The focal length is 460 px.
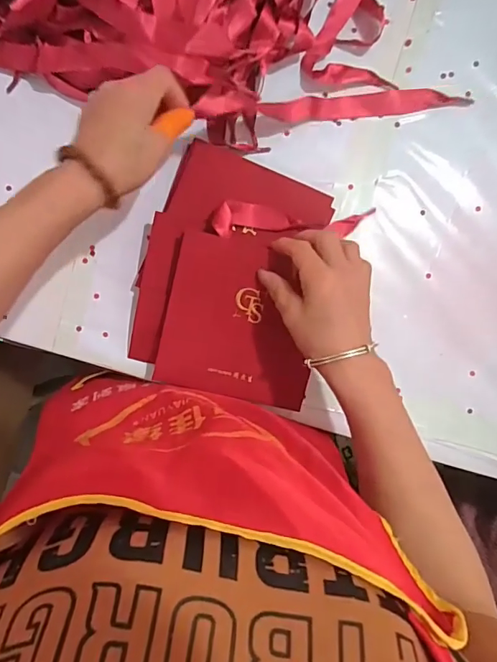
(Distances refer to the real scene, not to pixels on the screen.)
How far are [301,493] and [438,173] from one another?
0.35 meters

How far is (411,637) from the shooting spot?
17.1 centimetres

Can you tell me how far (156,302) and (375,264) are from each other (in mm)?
211

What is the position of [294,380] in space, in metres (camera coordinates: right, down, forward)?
(0.042, 0.045, 0.423)

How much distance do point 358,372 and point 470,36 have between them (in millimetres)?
360

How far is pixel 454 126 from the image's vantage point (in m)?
0.45

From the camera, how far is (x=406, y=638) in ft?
0.56

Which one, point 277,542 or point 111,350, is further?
point 111,350

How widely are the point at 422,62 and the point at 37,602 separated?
1.681ft

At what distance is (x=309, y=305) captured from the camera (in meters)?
0.35

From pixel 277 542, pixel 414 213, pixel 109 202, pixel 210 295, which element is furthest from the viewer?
pixel 414 213

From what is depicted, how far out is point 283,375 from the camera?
42.1 centimetres

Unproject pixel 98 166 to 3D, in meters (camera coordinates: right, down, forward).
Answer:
(-0.100, -0.109, 0.306)

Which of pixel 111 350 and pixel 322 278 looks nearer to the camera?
pixel 322 278

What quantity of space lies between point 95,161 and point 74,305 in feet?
0.56

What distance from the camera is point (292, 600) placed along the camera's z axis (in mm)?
170

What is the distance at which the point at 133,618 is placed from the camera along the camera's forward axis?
0.491 feet

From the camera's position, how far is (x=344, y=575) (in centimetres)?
18.1

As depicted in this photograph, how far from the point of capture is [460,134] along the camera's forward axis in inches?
17.63

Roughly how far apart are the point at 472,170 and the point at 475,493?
18.54 inches

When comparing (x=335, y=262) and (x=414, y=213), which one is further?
(x=414, y=213)

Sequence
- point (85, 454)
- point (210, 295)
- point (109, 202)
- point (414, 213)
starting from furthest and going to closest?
1. point (414, 213)
2. point (210, 295)
3. point (109, 202)
4. point (85, 454)

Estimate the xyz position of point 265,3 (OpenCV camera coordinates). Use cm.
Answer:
(1.4, -27.4, 38.5)
